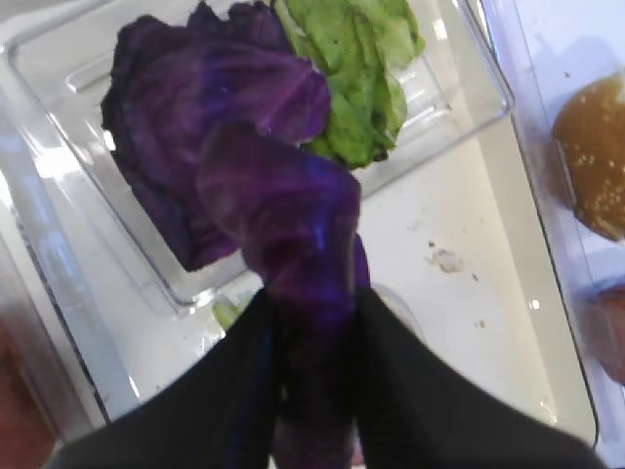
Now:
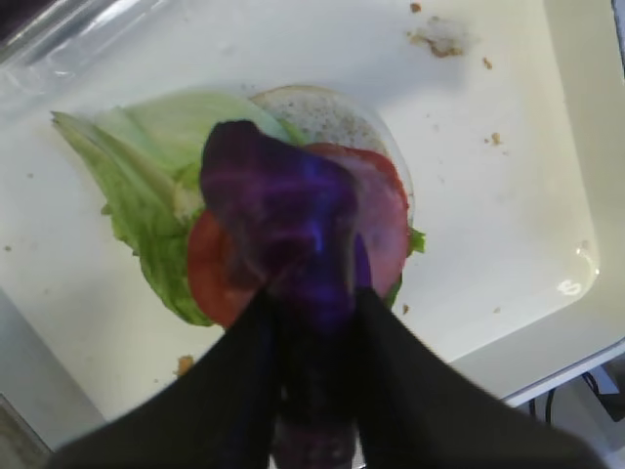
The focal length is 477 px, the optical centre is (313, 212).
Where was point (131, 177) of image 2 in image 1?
hidden
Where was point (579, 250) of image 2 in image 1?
[542, 403]
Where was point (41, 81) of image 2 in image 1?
[206, 283]
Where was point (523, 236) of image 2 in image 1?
[505, 395]
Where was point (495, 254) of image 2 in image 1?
hidden
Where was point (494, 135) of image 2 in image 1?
[482, 323]
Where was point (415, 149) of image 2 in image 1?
[431, 330]
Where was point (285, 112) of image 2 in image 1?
hidden
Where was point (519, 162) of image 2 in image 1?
[499, 342]
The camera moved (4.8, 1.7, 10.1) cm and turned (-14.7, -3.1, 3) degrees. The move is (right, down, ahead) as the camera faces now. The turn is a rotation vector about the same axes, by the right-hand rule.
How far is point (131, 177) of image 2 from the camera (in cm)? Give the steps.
Match in image 1: hidden, so can't triangulate
Depth ≈ 16.6 cm
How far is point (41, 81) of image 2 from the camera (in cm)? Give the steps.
Match in image 1: (206, 283)
Lens distortion: small
Corrected for the turn = (206, 283) rotated by (14.7, 3.1, -3) degrees = (234, 165)
Disparity in x = 234 - 41 = 193 px
Pixels from centre = 234 - 313 = -79 px
Depth = (focal length * move right - pixels from centre * move ahead) / disparity = (477 * 4.8 - (-79) * 10.1) / 193 = (2289.6 - (-797.9)) / 193 = 3087.5 / 193 = 16.0 cm
